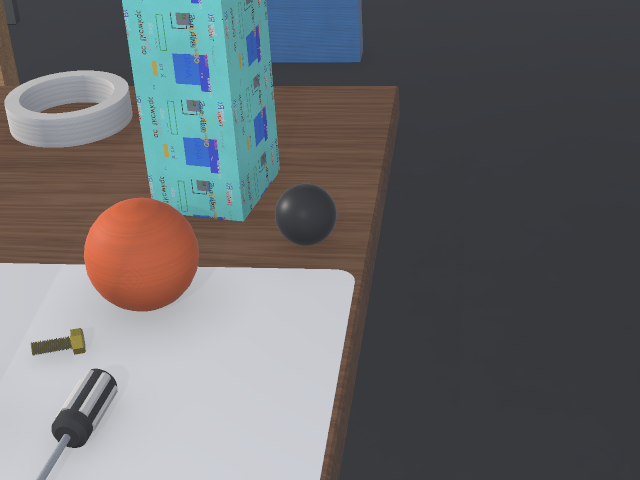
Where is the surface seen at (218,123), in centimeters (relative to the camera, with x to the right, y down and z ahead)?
(-6.5, -7.5, 72.4)

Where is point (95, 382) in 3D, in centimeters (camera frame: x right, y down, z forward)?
(-11.6, 7.3, 58.0)

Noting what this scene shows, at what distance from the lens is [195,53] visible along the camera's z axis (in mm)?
703

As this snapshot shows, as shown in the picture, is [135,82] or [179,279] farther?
[135,82]

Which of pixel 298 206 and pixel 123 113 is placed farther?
pixel 123 113

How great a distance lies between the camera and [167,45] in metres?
0.706

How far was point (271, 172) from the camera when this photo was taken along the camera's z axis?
0.801 meters

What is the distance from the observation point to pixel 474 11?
2.959 m

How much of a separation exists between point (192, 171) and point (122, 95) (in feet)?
0.587

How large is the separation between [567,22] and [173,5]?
231.2cm

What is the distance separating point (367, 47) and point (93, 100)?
1.889m

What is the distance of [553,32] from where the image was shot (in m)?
2.796

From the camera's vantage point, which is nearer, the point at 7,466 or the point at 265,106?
the point at 7,466

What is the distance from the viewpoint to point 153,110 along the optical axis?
2.407 feet

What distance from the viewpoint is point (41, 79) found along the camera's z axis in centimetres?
93.6

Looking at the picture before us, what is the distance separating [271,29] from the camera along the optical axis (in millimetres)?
2672

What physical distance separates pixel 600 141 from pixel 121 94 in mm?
1541

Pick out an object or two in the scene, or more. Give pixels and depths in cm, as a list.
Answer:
- bolt (61,343): 63.2 cm
- screwdriver (81,413): 56.0 cm
